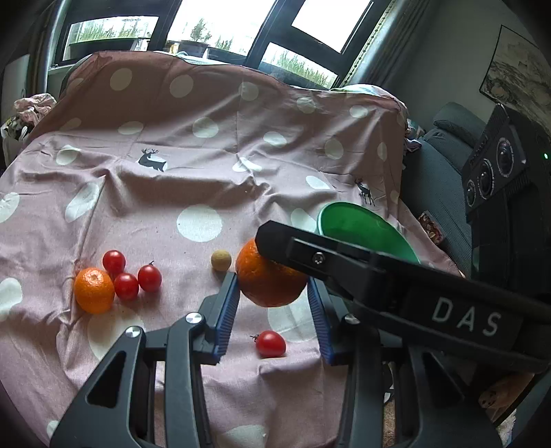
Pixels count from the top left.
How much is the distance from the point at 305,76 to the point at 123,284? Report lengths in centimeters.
159.8 centimeters
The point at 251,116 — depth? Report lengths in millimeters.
548 millimeters
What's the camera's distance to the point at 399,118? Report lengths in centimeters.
63.5 centimeters
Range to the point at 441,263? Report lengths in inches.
22.1 inches
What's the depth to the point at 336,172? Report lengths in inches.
24.5 inches
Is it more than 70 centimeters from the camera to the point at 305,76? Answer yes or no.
yes
